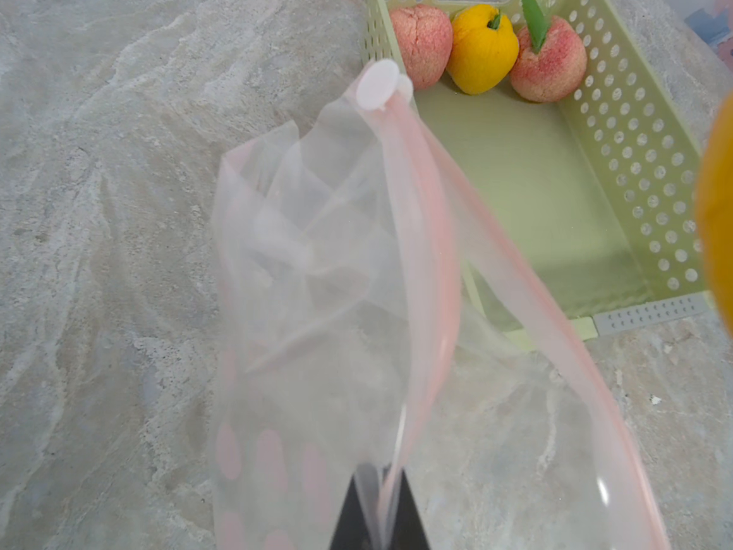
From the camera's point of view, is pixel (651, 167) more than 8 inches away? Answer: yes
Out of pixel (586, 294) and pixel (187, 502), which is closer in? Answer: pixel (187, 502)
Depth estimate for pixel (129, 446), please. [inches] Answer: ~9.6 inches
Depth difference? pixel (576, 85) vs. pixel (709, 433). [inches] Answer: ~2.3 inches
